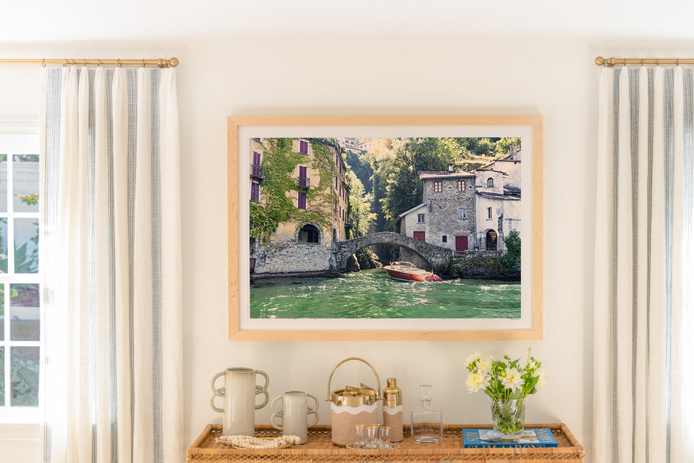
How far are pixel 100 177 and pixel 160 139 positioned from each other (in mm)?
296

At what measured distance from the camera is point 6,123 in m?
2.63

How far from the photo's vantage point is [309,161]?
2492 millimetres

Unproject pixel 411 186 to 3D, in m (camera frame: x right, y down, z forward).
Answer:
(0.28, -0.19, 2.47)

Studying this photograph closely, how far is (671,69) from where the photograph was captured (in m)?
2.37

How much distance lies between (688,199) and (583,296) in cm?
59

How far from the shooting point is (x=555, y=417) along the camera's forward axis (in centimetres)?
241

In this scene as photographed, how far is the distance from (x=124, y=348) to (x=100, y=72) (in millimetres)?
1179

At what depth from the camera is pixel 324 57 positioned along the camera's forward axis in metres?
2.51

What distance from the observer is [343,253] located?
8.15ft

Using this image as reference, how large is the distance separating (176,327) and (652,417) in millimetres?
2045

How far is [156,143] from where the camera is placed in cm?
254

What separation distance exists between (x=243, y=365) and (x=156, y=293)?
483 mm

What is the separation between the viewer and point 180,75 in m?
2.57

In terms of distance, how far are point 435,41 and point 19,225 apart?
2.09 m

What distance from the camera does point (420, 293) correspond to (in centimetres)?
246

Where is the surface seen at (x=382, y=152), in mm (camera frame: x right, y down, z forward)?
(158, -341, 2472)

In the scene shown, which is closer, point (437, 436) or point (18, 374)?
point (437, 436)

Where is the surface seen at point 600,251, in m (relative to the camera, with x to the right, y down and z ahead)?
(1.08, 0.09, 2.35)
